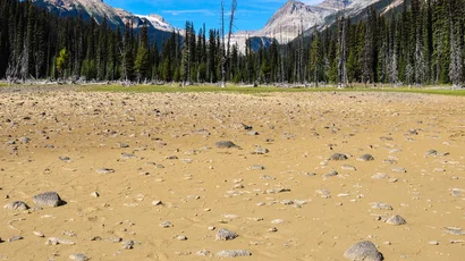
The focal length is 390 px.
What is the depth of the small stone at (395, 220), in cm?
586.1
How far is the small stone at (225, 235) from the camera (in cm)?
539.8
